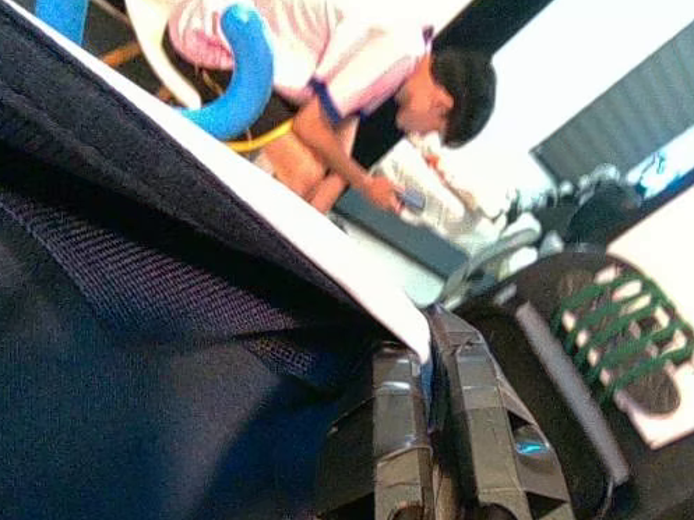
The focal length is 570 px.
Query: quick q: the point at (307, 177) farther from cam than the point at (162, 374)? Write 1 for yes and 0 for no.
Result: 1
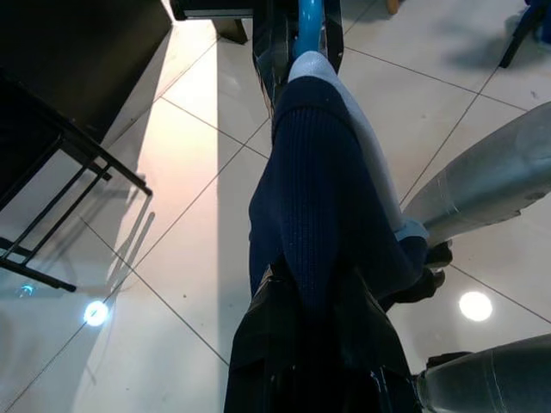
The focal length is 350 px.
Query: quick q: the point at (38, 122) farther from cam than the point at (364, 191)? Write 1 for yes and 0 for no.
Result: 1
